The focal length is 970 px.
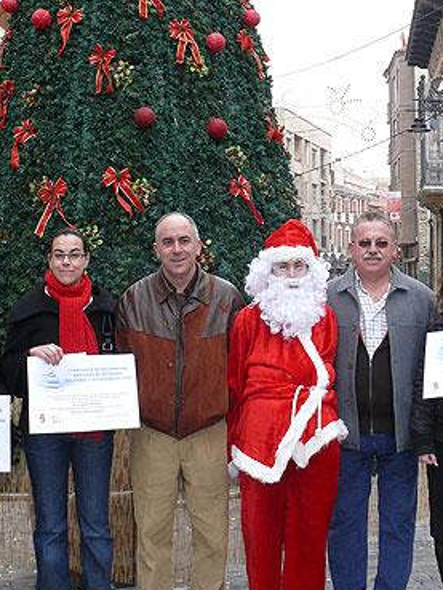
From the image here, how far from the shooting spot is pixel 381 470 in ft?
16.0

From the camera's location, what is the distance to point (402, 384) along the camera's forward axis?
4680mm

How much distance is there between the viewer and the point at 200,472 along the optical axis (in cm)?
463

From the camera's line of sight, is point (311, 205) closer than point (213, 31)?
No

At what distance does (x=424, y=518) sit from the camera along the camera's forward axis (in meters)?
6.80

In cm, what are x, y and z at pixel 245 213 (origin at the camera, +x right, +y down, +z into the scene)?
(15, -52, 616)

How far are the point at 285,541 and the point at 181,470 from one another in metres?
0.60

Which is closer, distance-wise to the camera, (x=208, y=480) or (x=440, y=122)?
(x=208, y=480)

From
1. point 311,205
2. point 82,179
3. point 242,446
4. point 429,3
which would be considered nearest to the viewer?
point 242,446

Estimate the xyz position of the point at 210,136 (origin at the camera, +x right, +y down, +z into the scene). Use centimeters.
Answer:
(-7, -98, 599)

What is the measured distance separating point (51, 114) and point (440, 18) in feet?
98.5

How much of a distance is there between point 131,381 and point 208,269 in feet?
5.19

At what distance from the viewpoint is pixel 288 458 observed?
4.45 m

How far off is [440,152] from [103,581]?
3096cm

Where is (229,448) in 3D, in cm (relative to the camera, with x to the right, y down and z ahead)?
(4, 73, 475)

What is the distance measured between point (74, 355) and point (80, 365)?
5cm

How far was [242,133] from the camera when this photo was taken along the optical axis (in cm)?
620

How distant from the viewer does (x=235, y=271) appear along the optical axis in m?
6.09

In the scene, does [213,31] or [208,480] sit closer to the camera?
[208,480]

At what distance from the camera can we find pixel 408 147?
5254 centimetres

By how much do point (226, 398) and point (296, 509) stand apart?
0.62m

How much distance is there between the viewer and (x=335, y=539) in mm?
4886

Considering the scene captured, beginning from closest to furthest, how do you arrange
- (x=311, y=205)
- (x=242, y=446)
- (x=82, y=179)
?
(x=242, y=446) → (x=82, y=179) → (x=311, y=205)
